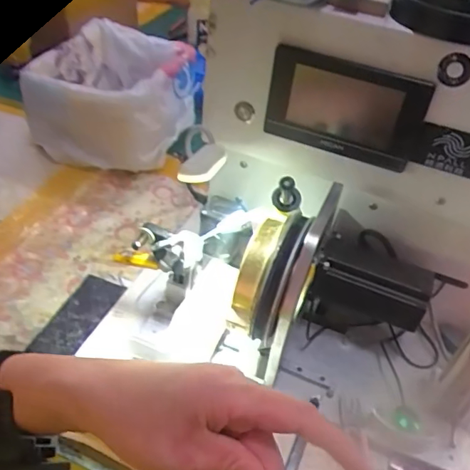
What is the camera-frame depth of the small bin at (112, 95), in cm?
86.2
